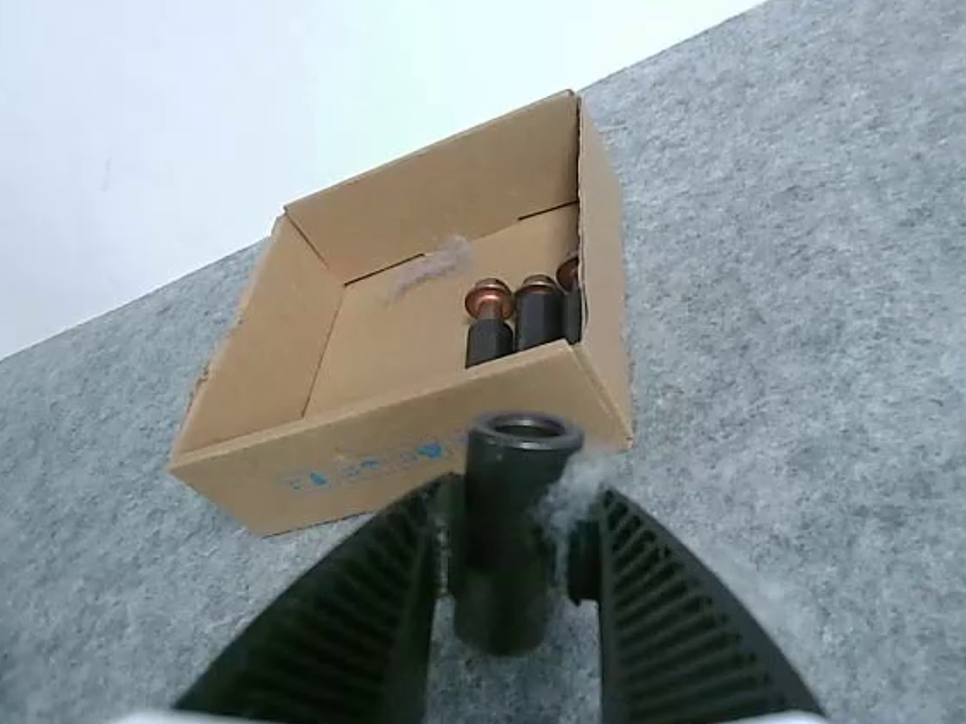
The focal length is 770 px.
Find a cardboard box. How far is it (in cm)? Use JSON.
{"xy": [325, 453], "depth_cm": 24.5}
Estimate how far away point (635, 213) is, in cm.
31.8
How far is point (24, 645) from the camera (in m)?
0.312
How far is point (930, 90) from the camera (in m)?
0.288
